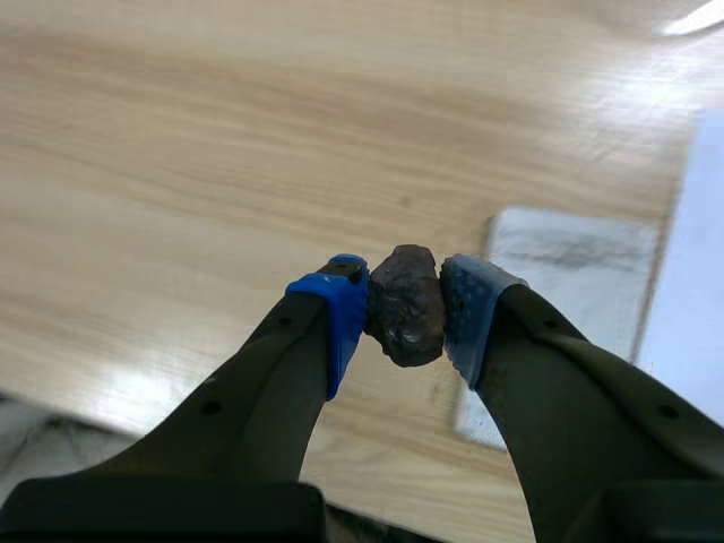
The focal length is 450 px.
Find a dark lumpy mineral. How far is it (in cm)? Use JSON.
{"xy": [405, 308], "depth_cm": 12.7}
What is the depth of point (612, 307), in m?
0.175
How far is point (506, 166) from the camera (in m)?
0.193
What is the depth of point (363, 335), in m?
0.206
